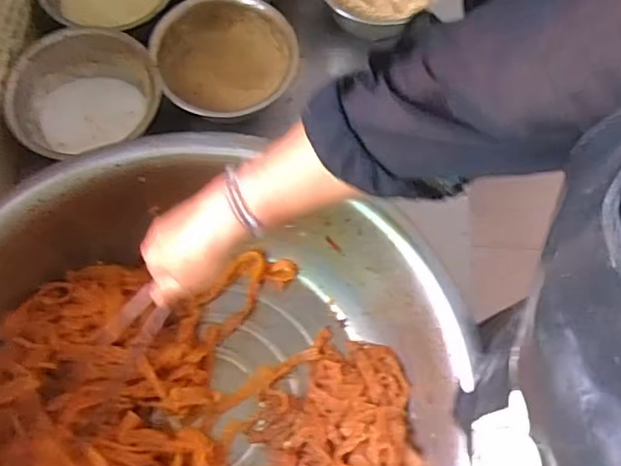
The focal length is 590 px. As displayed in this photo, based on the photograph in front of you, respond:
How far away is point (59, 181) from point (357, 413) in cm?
39.5

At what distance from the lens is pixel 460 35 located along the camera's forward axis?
356 mm

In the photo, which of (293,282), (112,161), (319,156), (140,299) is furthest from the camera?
(293,282)

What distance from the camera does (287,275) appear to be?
0.732 metres

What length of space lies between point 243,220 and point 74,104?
455mm

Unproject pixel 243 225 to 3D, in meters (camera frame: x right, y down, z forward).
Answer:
(-0.051, -0.005, 0.443)

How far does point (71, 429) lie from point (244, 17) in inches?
21.86

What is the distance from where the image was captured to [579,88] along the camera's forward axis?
0.904ft

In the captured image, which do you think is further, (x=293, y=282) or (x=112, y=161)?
(x=293, y=282)

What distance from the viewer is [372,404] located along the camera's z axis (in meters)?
0.642

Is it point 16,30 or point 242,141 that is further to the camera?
point 16,30

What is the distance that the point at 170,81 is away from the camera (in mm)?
757

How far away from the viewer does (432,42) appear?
1.200ft

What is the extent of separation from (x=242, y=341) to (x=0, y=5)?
49.0 cm

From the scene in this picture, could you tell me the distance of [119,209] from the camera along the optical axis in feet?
2.131

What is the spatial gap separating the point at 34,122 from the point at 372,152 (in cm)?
51.8

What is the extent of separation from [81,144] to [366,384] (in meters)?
0.474

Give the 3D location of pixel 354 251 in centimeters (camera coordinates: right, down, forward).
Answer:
(5.0, 2.1, 67.1)

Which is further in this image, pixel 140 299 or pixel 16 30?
pixel 16 30

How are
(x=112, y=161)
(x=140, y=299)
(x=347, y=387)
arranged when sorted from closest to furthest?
(x=140, y=299) → (x=112, y=161) → (x=347, y=387)

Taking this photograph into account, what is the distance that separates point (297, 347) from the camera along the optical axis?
2.343ft

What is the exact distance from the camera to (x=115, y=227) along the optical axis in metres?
0.672

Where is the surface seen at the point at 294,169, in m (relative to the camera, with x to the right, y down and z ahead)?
(-0.012, -0.047, 0.428)
